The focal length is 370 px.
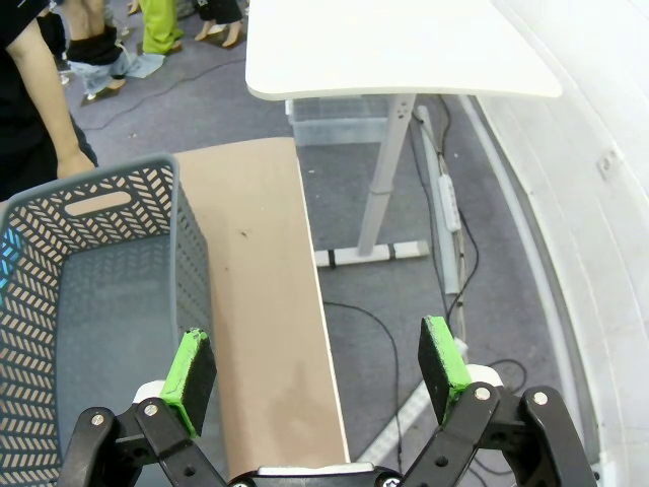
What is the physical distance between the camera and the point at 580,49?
0.805m

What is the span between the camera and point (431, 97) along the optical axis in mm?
1626

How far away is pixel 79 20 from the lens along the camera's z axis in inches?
43.98

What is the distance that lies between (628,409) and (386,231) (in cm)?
100.1

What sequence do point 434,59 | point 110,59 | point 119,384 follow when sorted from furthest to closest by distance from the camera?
point 110,59 > point 434,59 > point 119,384

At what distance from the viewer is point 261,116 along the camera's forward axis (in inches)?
57.99

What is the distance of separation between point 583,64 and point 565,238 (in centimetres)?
56.7

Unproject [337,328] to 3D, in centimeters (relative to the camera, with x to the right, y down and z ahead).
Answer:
(2.5, 23.1, 107.1)

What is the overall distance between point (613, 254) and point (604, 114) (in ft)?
1.320

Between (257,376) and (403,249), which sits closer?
(257,376)

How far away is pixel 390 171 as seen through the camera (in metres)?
0.841

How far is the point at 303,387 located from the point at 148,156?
0.271 m

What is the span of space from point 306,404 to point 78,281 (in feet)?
1.044

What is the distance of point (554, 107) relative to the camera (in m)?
0.987

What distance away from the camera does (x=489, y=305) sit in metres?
1.124

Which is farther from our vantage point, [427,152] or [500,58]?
[427,152]

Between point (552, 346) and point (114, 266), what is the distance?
4.086ft

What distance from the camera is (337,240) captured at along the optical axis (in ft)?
3.995

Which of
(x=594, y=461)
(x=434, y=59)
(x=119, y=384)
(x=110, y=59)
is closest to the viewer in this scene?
(x=119, y=384)

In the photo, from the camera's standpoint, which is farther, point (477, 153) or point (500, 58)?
point (477, 153)

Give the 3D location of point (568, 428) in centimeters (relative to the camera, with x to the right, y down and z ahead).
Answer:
(6.3, 4.7, 7.5)

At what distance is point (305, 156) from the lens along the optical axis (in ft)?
4.586

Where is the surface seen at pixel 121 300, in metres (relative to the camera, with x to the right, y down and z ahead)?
(-0.244, 0.060, 0.385)
